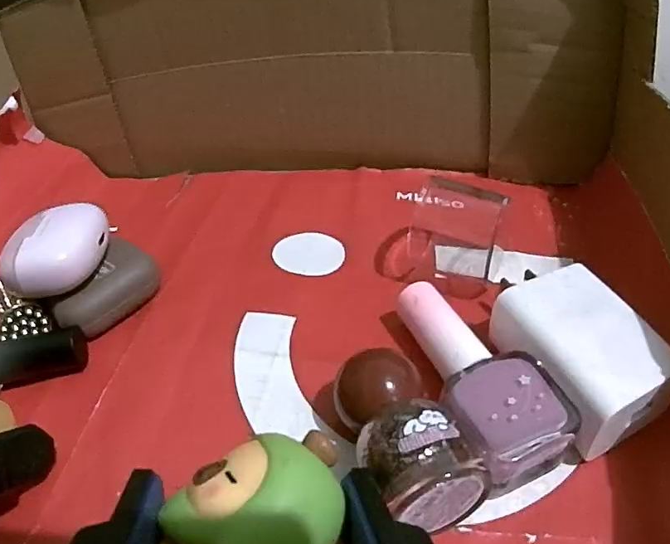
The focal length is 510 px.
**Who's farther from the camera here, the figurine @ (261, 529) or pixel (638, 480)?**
In terms of distance to the camera, between the figurine @ (261, 529) and pixel (638, 480) the larger belongs to pixel (638, 480).

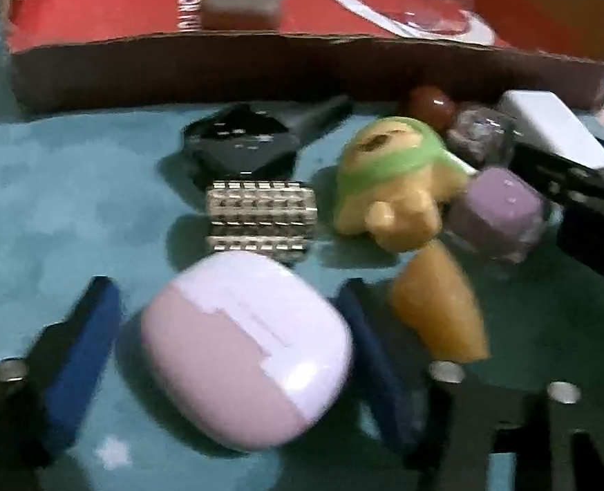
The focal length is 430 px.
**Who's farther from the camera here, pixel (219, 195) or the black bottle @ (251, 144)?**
In terms of distance to the camera, between pixel (219, 195) and the black bottle @ (251, 144) the larger belongs to the black bottle @ (251, 144).

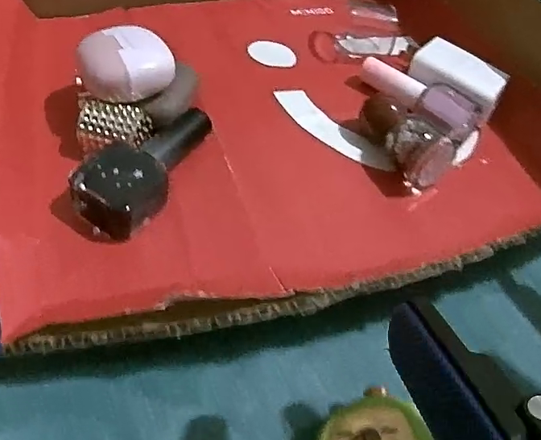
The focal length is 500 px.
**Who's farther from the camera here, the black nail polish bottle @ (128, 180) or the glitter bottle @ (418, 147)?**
In terms of distance to the camera, between the black nail polish bottle @ (128, 180) and the glitter bottle @ (418, 147) the larger belongs to the glitter bottle.

